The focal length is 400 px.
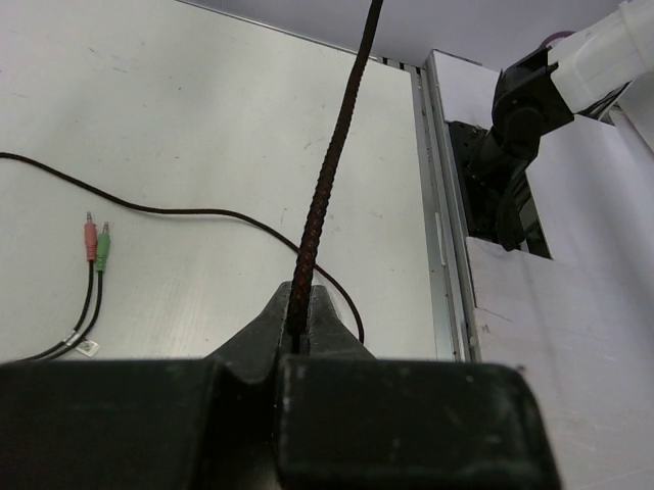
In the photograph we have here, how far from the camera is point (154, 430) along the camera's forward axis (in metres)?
0.03

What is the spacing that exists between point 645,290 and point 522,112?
28.3 cm

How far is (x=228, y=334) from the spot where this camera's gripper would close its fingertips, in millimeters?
185

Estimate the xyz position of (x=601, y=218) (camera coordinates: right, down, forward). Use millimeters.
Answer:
(388, -41, 546)

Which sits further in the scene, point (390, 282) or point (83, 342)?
point (390, 282)

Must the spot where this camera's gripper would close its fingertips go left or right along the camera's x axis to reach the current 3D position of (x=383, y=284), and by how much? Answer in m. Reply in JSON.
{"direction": "right", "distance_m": 0.067}

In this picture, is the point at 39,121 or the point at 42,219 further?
the point at 39,121

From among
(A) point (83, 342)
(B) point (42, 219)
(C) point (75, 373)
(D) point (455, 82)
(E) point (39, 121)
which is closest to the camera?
(C) point (75, 373)

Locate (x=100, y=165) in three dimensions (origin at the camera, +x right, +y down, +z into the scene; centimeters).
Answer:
(-20.4, -7.8, 37.2)

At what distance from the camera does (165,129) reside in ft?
1.38

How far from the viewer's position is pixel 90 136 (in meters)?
0.39

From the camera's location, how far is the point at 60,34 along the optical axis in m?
0.46

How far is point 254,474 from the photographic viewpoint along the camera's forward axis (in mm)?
65

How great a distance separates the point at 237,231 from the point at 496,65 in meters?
0.59

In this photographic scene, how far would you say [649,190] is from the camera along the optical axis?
62.0cm

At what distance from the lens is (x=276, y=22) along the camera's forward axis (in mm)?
632

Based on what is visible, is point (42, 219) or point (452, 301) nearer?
point (42, 219)

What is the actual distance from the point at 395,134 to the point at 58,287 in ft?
1.35

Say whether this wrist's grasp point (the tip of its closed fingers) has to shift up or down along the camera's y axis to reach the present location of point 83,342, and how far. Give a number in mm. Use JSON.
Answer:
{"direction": "down", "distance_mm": 50}

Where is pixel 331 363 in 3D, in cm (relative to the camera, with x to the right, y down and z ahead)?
(0.1, 1.0, 3.5)

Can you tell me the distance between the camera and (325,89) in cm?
53.7

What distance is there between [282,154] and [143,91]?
6.72 inches

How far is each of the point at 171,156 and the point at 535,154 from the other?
0.39 m

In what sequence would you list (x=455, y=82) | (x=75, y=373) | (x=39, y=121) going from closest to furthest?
(x=75, y=373) < (x=39, y=121) < (x=455, y=82)

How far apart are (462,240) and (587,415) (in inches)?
7.86

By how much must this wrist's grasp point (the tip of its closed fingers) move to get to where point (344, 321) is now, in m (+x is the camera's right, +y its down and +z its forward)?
(0.028, 0.046, 0.200)

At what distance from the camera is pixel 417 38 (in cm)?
65.4
